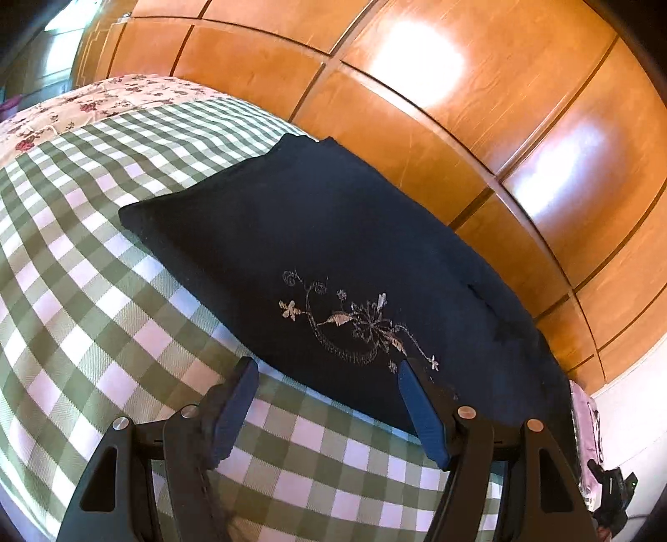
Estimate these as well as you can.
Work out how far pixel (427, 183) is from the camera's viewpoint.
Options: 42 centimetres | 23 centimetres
42 centimetres
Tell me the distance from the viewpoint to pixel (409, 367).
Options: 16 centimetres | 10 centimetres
10 centimetres
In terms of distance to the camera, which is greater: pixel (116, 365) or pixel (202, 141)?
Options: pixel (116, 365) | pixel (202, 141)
pixel (202, 141)
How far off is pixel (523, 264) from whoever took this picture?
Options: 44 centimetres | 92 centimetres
44 centimetres
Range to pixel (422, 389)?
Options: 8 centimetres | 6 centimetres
8 centimetres
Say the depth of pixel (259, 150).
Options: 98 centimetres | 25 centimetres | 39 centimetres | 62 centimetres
25 centimetres
